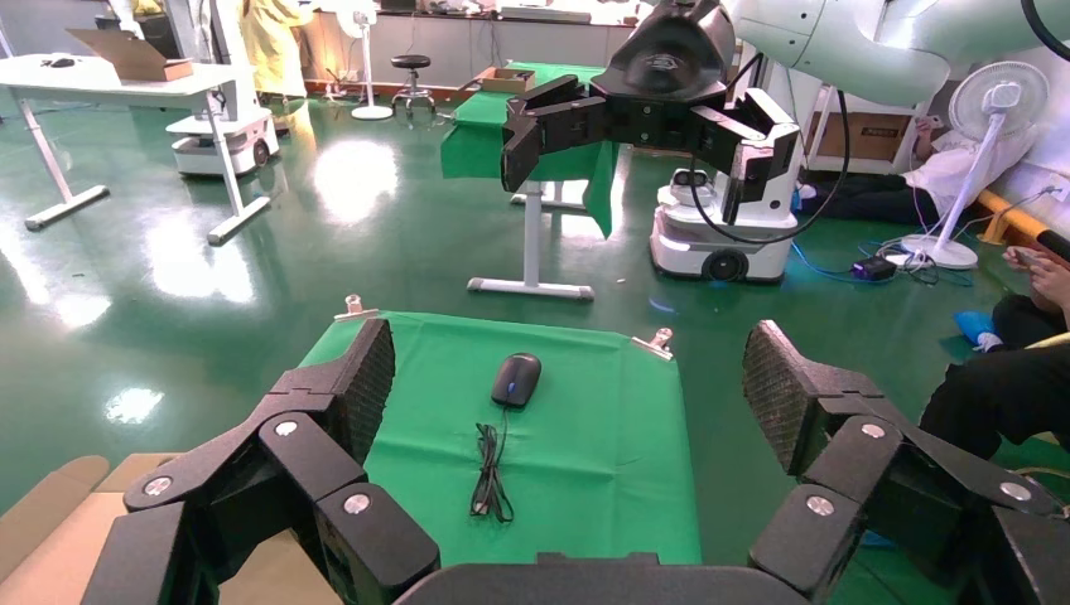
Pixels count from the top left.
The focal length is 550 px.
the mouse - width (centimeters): 5.9
